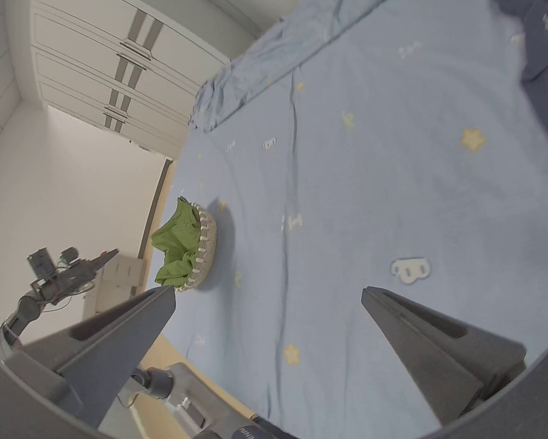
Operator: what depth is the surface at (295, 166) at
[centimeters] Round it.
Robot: 44 centimeters
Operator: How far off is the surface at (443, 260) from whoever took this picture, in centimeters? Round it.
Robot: 21 centimeters
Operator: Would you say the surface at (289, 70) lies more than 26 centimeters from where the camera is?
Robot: Yes
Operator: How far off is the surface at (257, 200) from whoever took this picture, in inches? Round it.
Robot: 20 inches
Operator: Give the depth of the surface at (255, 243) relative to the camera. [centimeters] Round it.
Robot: 47 centimeters
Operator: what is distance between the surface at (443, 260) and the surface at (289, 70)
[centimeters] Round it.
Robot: 66 centimeters
